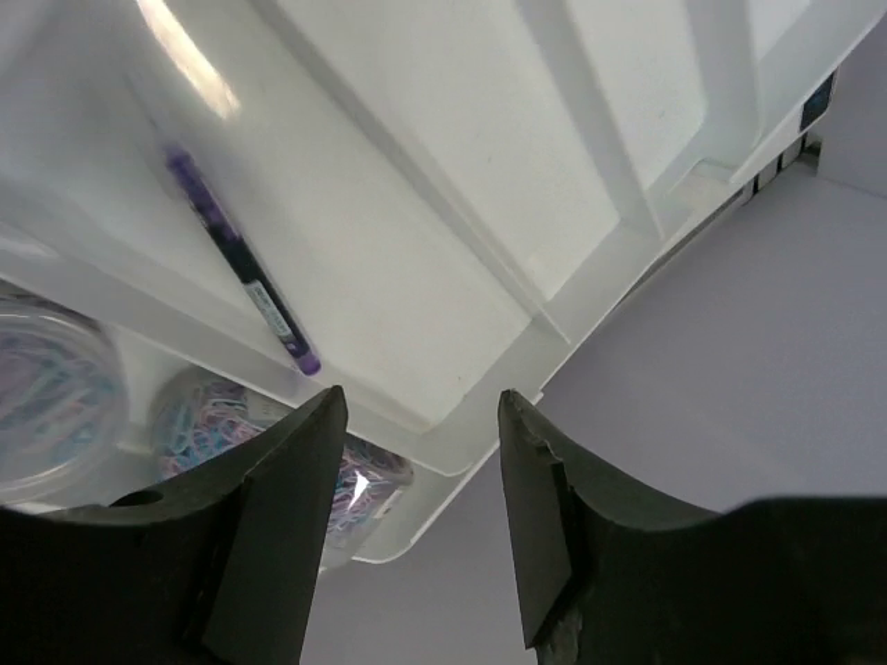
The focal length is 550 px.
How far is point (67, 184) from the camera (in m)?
0.168
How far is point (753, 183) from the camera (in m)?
0.439
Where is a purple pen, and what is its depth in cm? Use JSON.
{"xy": [239, 263], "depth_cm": 20.5}
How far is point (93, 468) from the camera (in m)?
0.167
